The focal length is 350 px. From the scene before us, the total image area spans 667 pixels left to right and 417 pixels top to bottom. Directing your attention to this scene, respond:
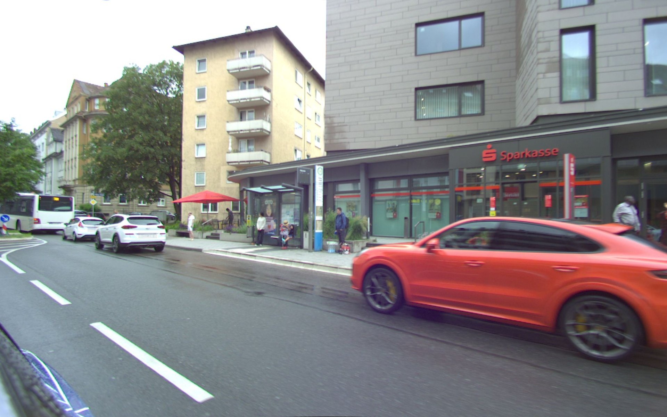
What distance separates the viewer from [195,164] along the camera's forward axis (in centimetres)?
3394

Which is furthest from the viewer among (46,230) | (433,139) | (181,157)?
(181,157)

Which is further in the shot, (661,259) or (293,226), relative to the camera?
(293,226)

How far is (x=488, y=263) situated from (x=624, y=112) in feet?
35.7

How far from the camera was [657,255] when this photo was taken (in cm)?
371

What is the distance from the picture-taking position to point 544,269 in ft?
14.0

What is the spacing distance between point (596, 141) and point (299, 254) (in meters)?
10.7

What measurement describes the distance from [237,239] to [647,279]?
17593mm

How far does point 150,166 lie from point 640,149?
35.5 metres

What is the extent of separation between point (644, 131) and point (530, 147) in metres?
3.20

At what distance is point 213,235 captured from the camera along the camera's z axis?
73.1ft

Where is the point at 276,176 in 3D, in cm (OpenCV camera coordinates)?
(-354, -205, 2349)

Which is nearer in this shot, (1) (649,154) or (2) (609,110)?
(1) (649,154)

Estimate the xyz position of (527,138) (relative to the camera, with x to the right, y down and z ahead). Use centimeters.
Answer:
(720, -241, 1250)

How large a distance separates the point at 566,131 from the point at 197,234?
1976 cm

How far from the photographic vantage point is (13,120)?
64.9 feet

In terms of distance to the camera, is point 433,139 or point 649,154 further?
point 433,139

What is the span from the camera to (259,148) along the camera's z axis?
31.7m

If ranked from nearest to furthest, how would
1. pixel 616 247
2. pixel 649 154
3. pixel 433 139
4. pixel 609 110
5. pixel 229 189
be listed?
pixel 616 247 < pixel 649 154 < pixel 609 110 < pixel 433 139 < pixel 229 189

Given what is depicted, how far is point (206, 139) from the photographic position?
33.6 meters

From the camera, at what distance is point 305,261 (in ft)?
37.7

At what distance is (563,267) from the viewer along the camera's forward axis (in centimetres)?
415

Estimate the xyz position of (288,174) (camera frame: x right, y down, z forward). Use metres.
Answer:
(-2.61, -2.10, 22.56)
